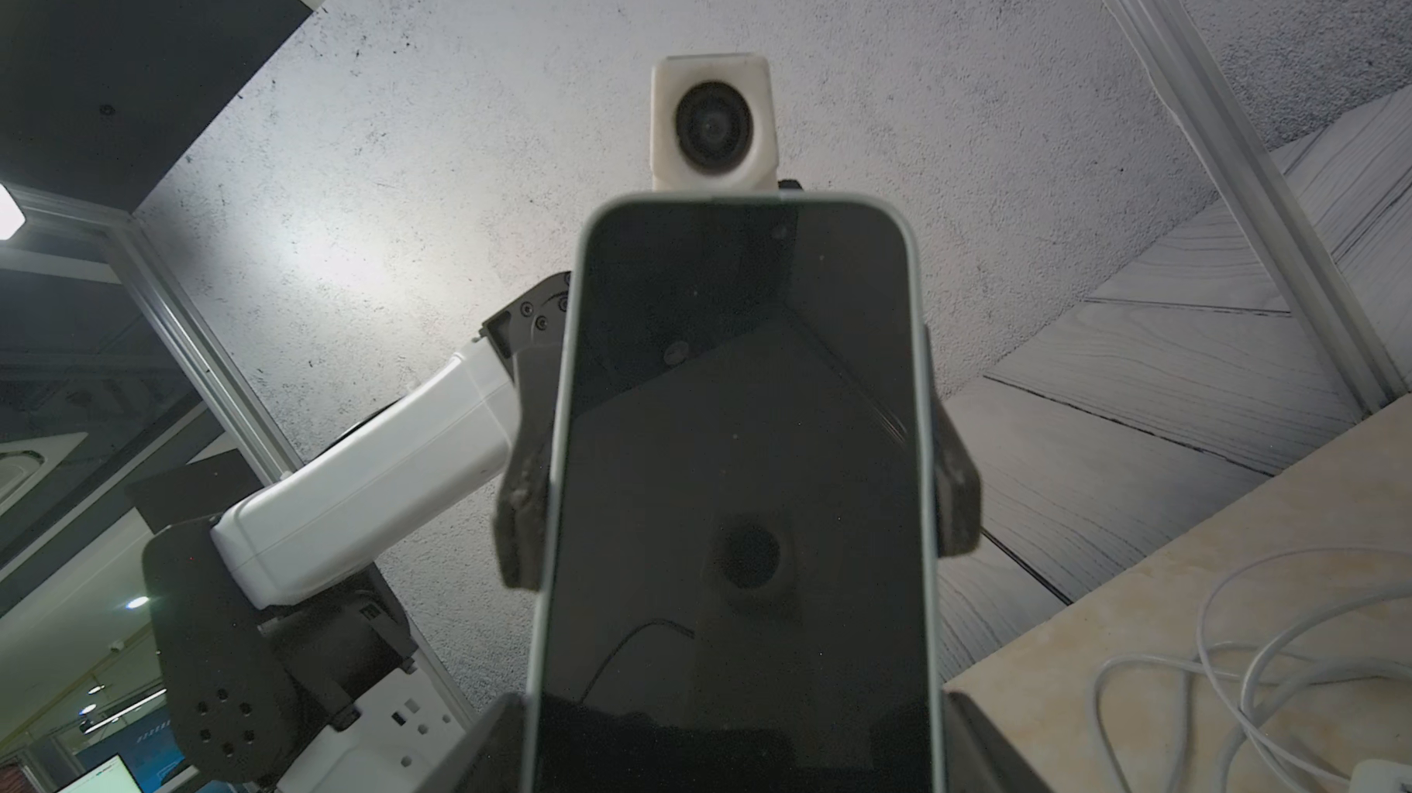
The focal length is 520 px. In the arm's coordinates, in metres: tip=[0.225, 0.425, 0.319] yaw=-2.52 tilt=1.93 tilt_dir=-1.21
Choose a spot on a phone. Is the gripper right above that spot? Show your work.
Phone: pixel (756, 307)
Where the gripper would land: (739, 701)
Offset right in the image ≈ 0.039 m
Offset up in the image ≈ -0.004 m
Image right, in the arm's axes = (cos(yaw), sin(yaw)) = (cos(-2.52), sin(-2.52)) = (-0.813, -0.582)
Image up, in the arm's axes = (-sin(yaw), cos(yaw)) = (0.582, -0.813)
Move = offset right · image right + offset up · image up = 0.039 · (-0.813, -0.582) + (-0.004) · (0.582, -0.813) = (-0.034, -0.019) m
Goal = tip + move = (0.225, 0.425) + (-0.034, -0.019) = (0.191, 0.406) m
Distance to move = √((-0.034)² + (-0.019)²) = 0.039 m
Lined up (within 0.02 m)? 0.039 ≥ 0.02, so no
